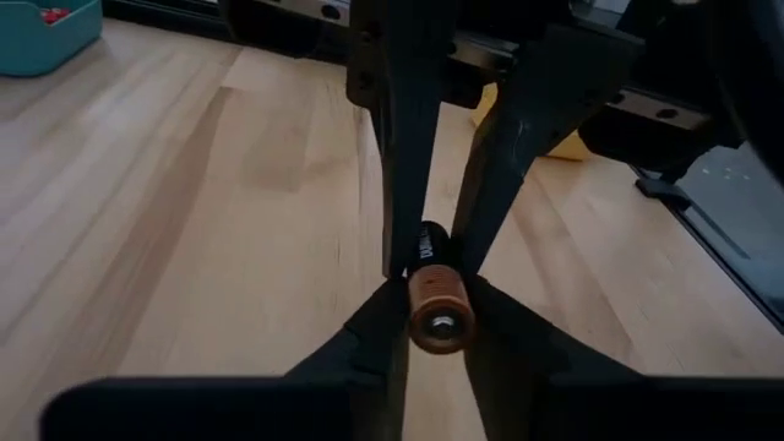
[request] how far is the teal bin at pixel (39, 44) in front of gripper along the direction its pointing
Answer in a sentence.
[reply] Measured along the approach axis, the fingertips are short of the teal bin by 25.2 cm.
[request] If I wanted my jaws lined up with the teal bin, how far would I slide sideways? Answer in a sentence.
[reply] The lateral move that lines the hand up with the teal bin is 29.9 cm to the left.
